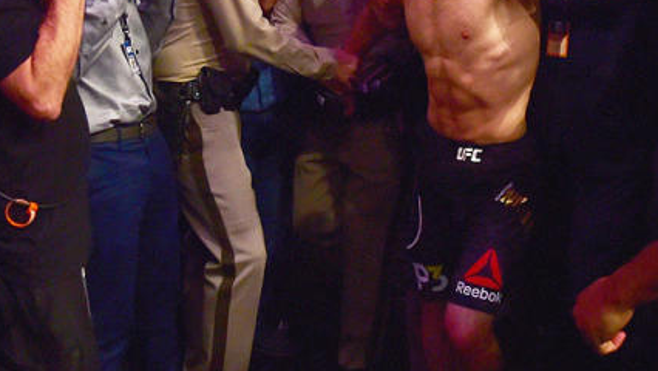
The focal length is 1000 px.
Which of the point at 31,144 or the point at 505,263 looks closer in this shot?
the point at 31,144

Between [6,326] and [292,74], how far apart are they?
5.93ft

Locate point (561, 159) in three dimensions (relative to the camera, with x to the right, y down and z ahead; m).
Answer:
(0.80, -0.09, 3.38)

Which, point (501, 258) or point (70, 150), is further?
point (501, 258)

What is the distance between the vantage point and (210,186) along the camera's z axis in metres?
3.13

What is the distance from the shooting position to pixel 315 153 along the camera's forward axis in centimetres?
378

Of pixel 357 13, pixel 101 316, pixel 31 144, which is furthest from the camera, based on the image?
pixel 357 13

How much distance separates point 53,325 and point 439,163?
1321 mm

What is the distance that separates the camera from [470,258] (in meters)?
3.02

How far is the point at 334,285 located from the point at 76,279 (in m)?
1.81

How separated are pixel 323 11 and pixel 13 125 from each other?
1.68 metres

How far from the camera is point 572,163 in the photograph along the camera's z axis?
328cm

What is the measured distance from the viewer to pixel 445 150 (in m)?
3.11

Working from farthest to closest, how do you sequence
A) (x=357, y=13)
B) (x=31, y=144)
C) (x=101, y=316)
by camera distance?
(x=357, y=13), (x=101, y=316), (x=31, y=144)

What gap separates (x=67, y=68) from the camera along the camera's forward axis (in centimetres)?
211

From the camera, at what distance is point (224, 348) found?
3.20 metres

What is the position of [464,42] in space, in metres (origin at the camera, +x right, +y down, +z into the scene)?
(0.42, -0.44, 3.04)

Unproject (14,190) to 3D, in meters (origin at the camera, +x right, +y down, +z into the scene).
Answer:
(-0.67, 0.01, 2.22)

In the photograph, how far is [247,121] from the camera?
144 inches

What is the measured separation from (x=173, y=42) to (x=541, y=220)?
144cm

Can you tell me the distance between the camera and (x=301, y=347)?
4040mm

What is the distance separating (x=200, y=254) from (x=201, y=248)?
3 cm

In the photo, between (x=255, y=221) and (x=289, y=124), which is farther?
(x=289, y=124)
